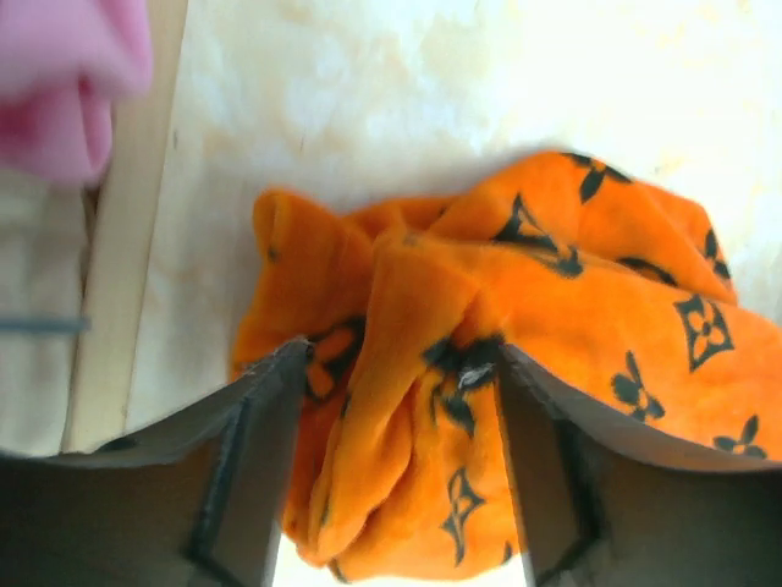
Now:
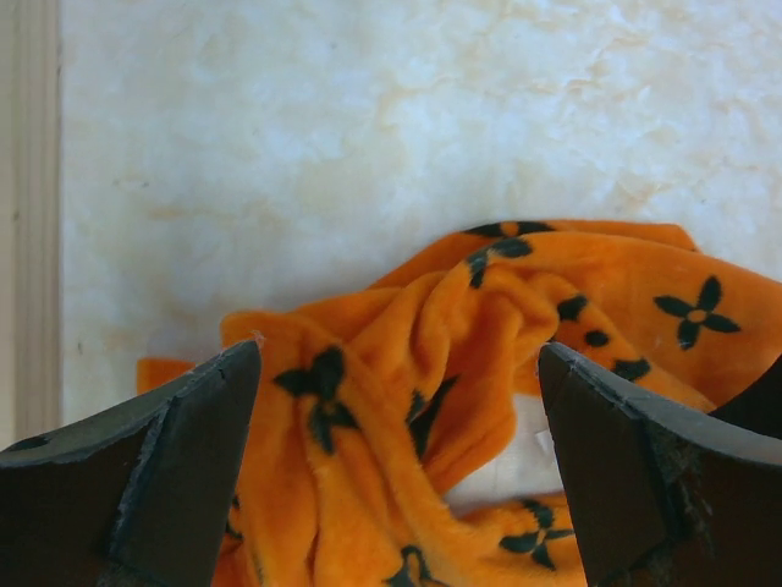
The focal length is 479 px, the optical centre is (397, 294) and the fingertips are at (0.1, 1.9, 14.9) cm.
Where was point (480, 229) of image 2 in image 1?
[573, 155]
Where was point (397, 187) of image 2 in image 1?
[509, 76]
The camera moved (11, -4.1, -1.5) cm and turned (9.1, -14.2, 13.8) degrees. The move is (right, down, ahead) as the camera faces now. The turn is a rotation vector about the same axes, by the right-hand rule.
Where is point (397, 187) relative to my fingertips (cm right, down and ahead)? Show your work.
In image 1: (509, 76)
Lens distortion: small
Without the rotation = (509, 76) rotated by (-9.1, 14.2, -13.8) degrees = (582, 115)
Disparity in x = 582 - 397 = 185 px
Pixels from centre = 582 - 397 = 185 px
Depth = (focal length * move right - pixels from centre * move ahead) / disparity = (479 * 11 - 185 * (-1.5)) / 185 = (5269 - (-277.5)) / 185 = 5546.5 / 185 = 30.0 cm
Right of the camera = (x - centre x) * depth / focal length = (397 - 397) * 30.0 / 479 = 0.0 cm
Down from the camera = (y - centre y) * depth / focal length = (187 - 294) * 30.0 / 479 = -6.7 cm
From the fingertips = (right, down, depth) - fingertips = (0.0, -6.7, 30.0) - (0.1, 1.9, 14.9) = (-0.1, -8.6, 15.1) cm
Between the fingers? no
